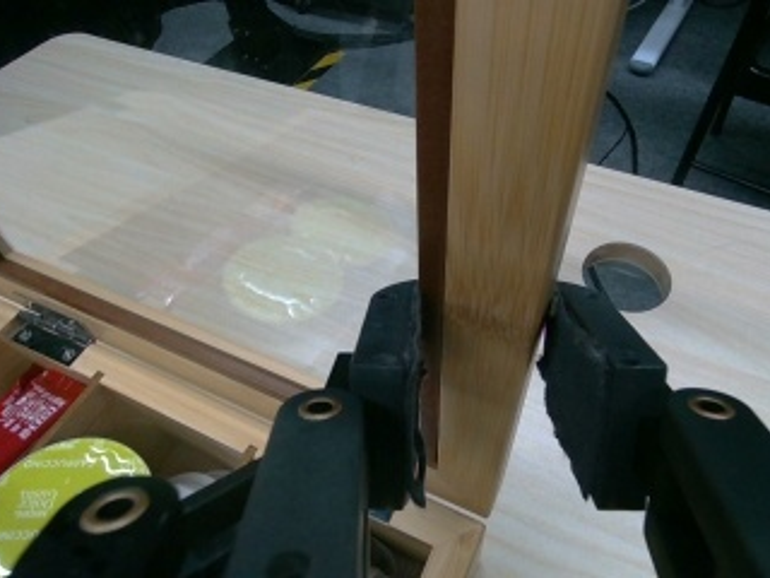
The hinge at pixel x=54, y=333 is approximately 16 mm in width.
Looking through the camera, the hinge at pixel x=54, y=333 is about 206 mm away.
